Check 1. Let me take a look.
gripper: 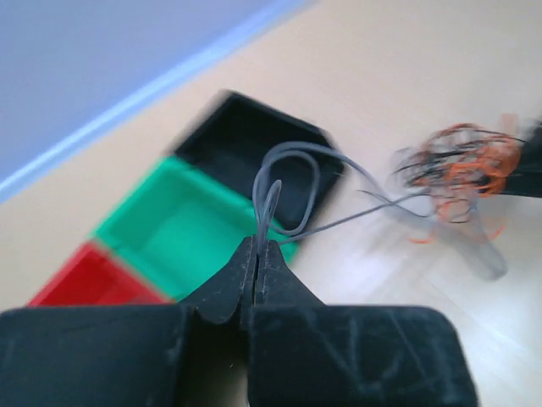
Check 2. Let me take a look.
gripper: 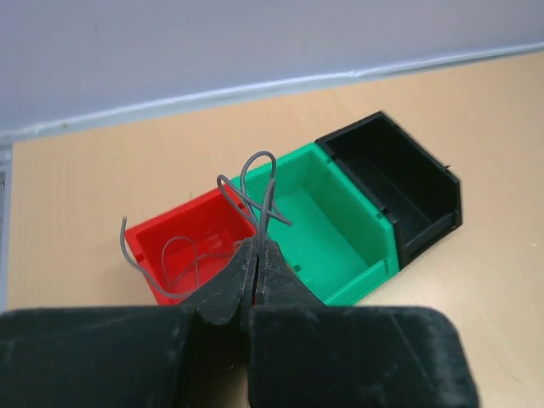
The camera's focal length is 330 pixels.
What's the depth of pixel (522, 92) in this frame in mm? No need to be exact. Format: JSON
{"result_mm": 638}
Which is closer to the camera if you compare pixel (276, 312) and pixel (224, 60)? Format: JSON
{"result": "pixel (276, 312)"}
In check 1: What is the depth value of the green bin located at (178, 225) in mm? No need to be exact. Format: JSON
{"result_mm": 437}
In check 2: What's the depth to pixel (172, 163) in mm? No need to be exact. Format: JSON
{"result_mm": 474}
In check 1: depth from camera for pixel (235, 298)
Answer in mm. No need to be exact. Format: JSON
{"result_mm": 82}
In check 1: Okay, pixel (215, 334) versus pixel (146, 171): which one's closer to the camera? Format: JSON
{"result": "pixel (215, 334)"}
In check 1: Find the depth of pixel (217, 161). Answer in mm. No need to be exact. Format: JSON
{"result_mm": 463}
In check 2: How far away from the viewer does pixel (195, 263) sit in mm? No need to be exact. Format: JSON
{"result_mm": 382}
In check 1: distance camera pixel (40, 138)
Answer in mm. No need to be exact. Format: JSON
{"result_mm": 488}
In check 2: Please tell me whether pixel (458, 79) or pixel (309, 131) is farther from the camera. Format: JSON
{"result": "pixel (458, 79)"}
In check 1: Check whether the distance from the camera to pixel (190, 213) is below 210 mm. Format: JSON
{"result": false}
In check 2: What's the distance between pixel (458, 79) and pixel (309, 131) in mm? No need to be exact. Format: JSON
{"result_mm": 347}
